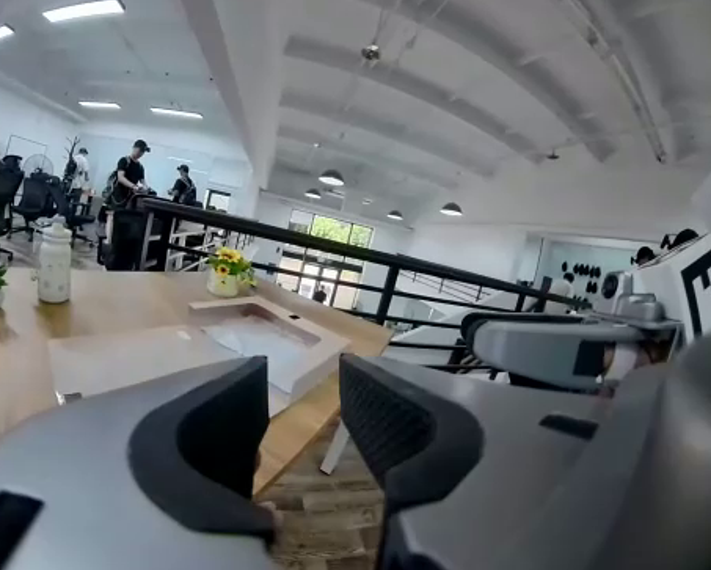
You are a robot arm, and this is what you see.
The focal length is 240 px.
If I'm looking through this camera, how far away is the box?
0.54 m

